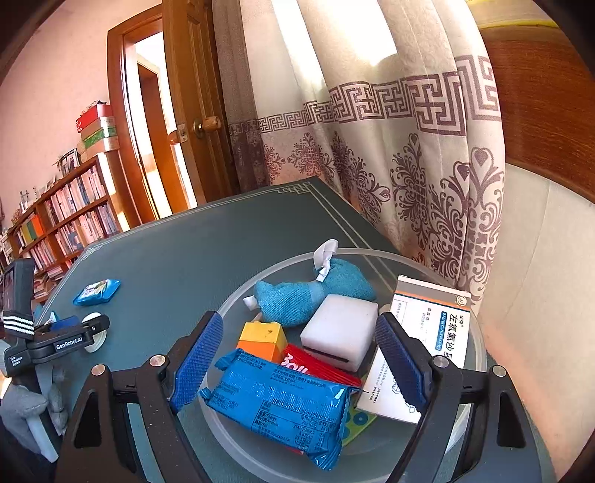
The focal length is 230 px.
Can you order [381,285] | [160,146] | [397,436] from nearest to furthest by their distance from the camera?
[397,436] < [381,285] < [160,146]

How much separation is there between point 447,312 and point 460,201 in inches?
3.35

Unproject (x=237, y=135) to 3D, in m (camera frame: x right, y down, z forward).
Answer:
(-0.245, -0.469, 0.818)

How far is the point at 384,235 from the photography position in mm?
311

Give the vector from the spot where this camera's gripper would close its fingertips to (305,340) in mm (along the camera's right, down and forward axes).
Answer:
(4, 26, 25)

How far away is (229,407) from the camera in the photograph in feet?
0.354

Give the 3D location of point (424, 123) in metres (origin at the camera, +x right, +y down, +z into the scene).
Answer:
(0.102, -0.103, 0.142)

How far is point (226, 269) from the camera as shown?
30.8 centimetres

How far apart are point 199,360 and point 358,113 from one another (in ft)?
0.888

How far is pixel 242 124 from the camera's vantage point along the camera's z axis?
2.599ft

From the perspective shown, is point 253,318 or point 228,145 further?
point 228,145

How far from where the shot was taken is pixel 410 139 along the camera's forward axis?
0.722ft

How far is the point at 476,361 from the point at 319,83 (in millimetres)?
502

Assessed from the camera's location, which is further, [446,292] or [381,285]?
[381,285]

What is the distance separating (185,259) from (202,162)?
41.9 cm

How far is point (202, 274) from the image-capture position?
306mm

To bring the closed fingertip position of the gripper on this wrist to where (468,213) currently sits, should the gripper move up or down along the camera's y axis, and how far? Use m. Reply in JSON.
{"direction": "up", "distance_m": 0.066}

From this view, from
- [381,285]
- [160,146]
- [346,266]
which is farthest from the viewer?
[160,146]

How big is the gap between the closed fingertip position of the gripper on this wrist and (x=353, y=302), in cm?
6.1

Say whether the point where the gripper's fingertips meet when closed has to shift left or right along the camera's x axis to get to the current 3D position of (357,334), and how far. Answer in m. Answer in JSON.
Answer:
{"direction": "right", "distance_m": 0.040}

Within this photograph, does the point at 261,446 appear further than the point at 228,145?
No

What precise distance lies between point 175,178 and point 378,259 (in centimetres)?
252.1

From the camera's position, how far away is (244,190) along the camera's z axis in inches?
36.83

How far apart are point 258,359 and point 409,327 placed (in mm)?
100

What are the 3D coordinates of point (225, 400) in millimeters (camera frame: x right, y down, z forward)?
(-44, 90, 112)

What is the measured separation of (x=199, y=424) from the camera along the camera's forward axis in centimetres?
12.9

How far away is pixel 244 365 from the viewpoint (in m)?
0.130
